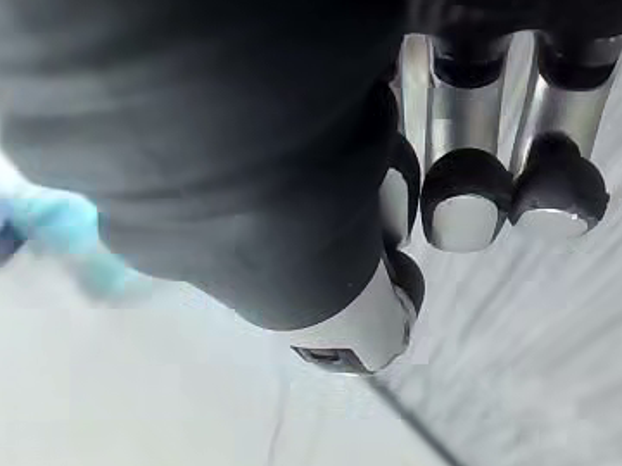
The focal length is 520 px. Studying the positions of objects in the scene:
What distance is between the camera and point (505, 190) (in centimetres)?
11.6

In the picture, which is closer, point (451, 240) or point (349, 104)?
point (349, 104)

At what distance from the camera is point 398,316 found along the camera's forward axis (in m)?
0.089

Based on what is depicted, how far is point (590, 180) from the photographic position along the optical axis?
0.374 feet

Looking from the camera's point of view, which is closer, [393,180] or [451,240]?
[393,180]

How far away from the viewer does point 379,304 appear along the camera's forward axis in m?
0.080

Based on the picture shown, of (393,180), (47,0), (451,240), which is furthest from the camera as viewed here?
(451,240)

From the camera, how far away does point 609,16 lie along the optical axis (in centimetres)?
7.7

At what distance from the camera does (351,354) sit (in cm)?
9.4

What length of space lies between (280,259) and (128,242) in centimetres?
1.8

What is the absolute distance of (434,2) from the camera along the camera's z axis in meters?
0.072

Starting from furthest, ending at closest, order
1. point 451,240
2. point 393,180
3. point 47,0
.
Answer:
point 451,240 → point 393,180 → point 47,0

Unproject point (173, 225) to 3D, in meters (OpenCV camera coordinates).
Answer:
(-0.015, -0.001, 0.063)

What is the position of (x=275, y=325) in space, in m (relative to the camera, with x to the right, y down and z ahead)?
(-0.005, 0.013, 0.076)

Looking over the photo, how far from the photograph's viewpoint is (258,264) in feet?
0.213

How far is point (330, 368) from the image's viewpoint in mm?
94

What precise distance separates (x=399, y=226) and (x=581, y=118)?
0.201 ft

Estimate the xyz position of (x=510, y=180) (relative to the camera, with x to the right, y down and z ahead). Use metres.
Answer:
(0.047, -0.013, 0.120)
